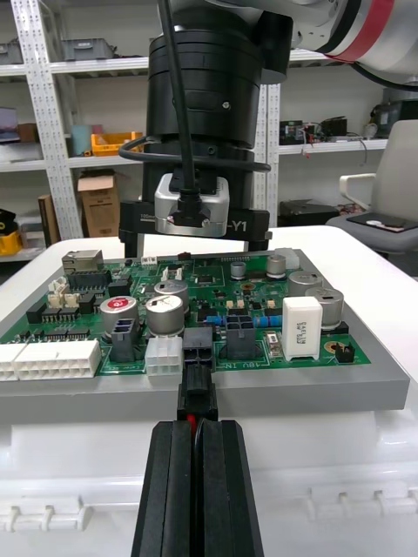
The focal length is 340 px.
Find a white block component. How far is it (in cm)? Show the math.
Position in the image: (300, 332)
Edges: (302, 297), (302, 356)
Apparent span = 356 - 297 = 59 px
True span ~ 2.5 cm
Depth = focal length * true span / apparent span = 340 * 2.5 / 59 = 14.4 cm
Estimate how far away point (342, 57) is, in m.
0.309
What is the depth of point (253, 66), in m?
0.249
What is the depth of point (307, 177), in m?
2.807
